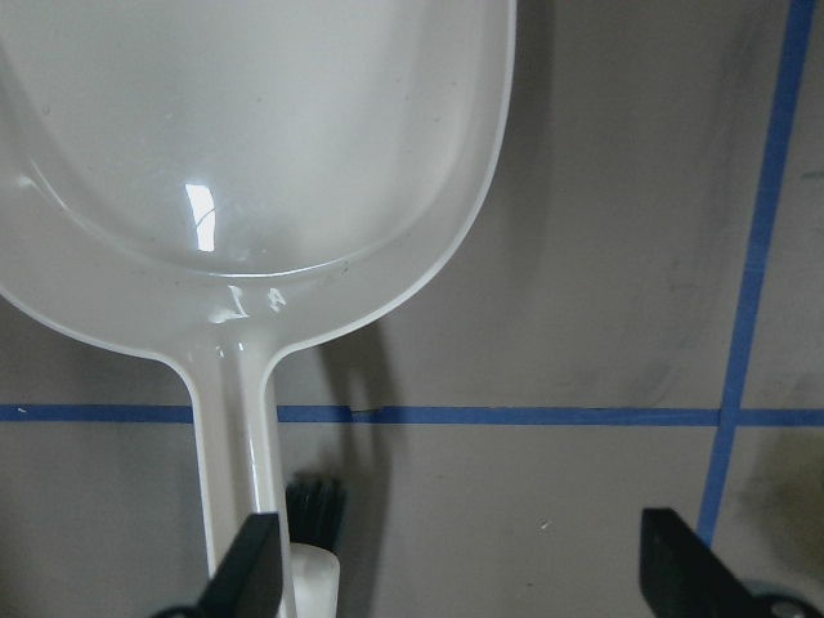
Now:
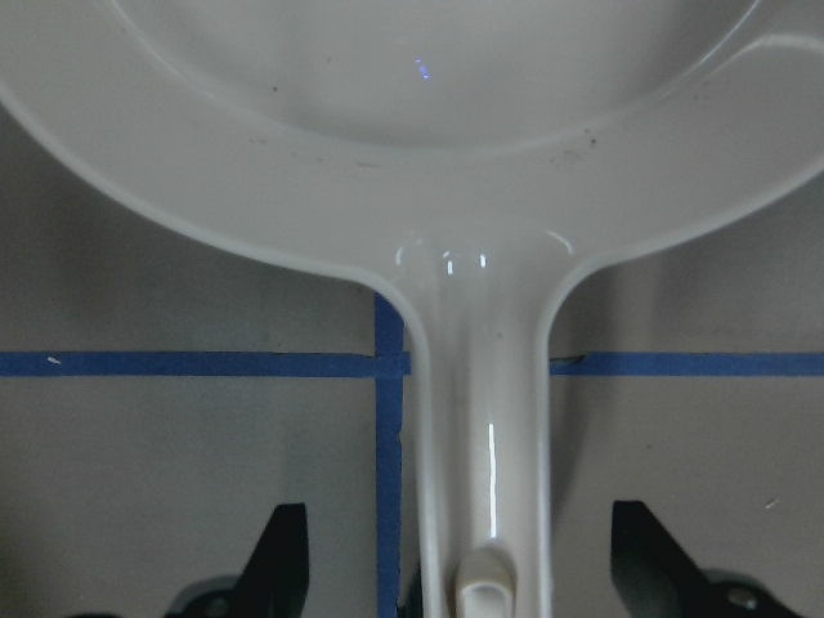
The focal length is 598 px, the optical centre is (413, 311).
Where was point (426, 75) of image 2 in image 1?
[245, 231]
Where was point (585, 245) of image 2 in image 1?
[290, 339]
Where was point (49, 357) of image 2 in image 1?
[19, 408]
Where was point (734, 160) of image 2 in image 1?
[382, 290]
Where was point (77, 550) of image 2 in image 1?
[34, 552]
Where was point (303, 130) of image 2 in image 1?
[169, 265]
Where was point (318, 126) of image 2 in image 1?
[180, 262]
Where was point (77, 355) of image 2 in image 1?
[36, 406]
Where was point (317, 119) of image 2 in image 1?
[179, 257]
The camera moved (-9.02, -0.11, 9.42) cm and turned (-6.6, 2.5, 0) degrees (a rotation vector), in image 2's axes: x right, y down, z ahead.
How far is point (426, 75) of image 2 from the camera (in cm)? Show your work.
Same point in image 1: (245, 231)
Lens distortion: small
With the camera's turn undone = (245, 231) rotated by (6.6, -2.5, 0) degrees = (212, 158)
Shift in x = 212 − 426 = -214 px
Pixels from centre = 212 − 413 = -201 px
Depth = (focal length × move right − pixels from centre × move ahead) ÷ shift = (598 × (-9.02) − (-201) × 9.42) ÷ (-214) = (-5393.96 − (-1893.42)) ÷ (-214) = -3500.54 ÷ (-214) = 16.4 cm
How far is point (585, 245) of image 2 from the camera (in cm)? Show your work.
Same point in image 1: (290, 339)
Lens distortion: small
With the camera's turn undone = (290, 339) rotated by (6.6, -2.5, 0) degrees = (262, 270)
Shift in x = 262 − 585 = -323 px
Pixels from centre = 262 − 413 = -151 px
Depth = (focal length × move right − pixels from centre × move ahead) ÷ shift = (598 × (-9.02) − (-151) × 9.42) ÷ (-323) = (-5393.96 − (-1422.42)) ÷ (-323) = -3971.54 ÷ (-323) = 12.3 cm
